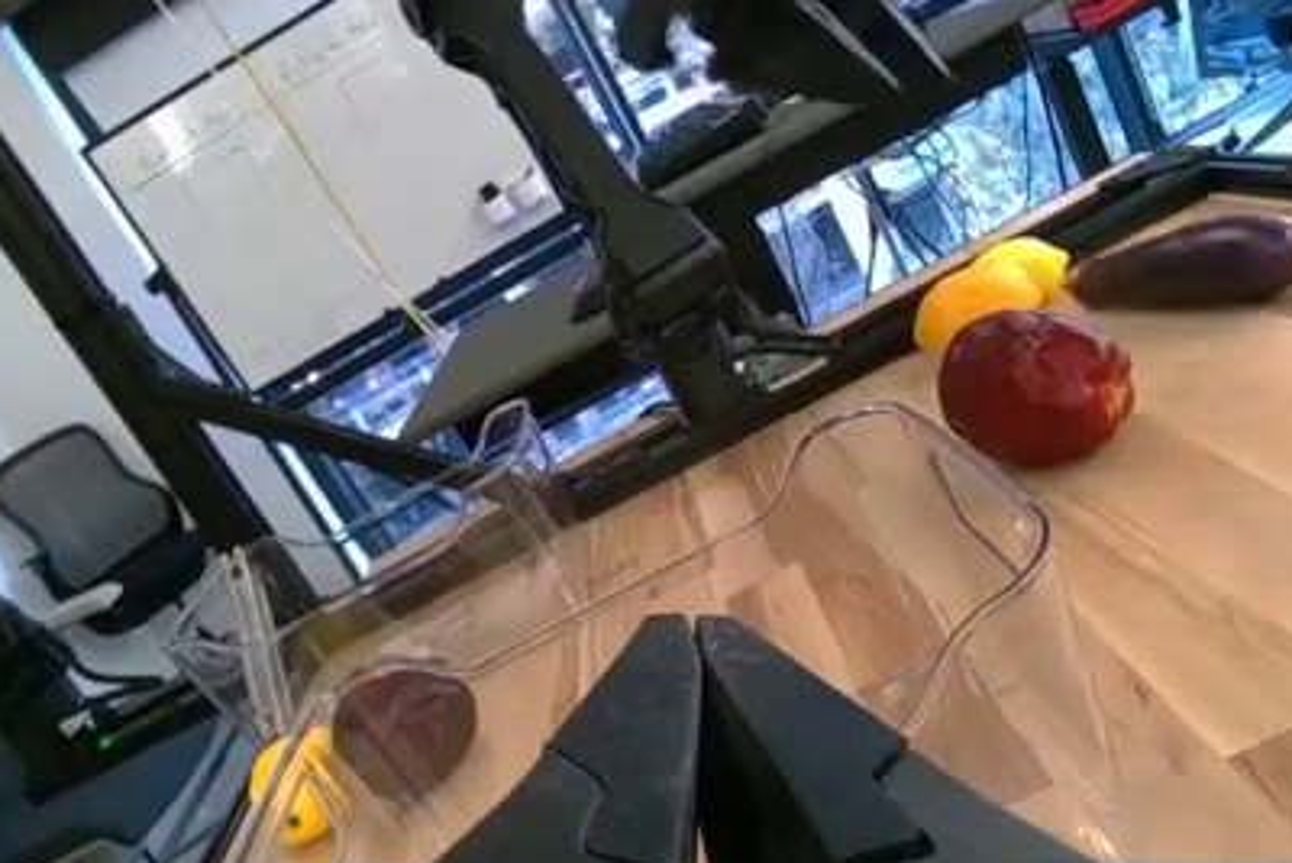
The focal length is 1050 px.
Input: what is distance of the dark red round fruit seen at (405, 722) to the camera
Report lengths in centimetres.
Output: About 52.3 centimetres
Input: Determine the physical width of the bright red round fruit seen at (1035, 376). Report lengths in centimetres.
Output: About 8.6 centimetres
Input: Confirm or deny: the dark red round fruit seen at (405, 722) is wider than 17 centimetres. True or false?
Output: False
